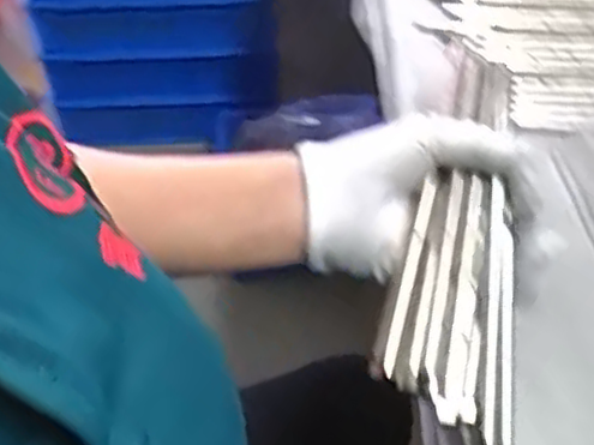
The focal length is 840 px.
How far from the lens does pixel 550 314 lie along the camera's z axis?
1.368ft

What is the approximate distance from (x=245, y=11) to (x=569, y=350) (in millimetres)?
1101

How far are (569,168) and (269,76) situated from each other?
103.4 cm

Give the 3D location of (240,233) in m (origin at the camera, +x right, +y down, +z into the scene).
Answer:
(-0.027, 0.005, 0.413)

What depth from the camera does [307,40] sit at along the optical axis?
2.09 m

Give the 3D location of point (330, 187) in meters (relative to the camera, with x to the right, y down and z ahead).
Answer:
(0.016, -0.017, 0.405)

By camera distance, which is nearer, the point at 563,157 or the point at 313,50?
the point at 563,157

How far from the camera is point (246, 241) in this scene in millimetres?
412

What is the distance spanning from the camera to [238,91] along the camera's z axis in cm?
148.7

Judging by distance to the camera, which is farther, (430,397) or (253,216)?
(253,216)

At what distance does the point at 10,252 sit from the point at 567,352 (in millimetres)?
273

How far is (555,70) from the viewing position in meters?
0.55

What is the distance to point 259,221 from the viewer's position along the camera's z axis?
0.41 metres

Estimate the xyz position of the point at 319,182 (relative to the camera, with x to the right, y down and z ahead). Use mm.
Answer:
(11, -19, 408)

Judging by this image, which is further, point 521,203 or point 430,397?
point 521,203

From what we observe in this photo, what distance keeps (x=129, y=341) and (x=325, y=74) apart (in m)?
1.89

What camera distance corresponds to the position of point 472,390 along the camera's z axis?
380mm

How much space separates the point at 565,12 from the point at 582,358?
277mm

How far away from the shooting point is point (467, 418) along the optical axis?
0.38m

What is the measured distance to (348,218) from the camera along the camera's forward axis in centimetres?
40.9

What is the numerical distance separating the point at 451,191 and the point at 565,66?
179mm

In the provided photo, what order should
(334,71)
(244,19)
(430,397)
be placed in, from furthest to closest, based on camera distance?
1. (334,71)
2. (244,19)
3. (430,397)

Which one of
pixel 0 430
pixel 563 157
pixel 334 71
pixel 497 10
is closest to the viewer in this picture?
pixel 0 430
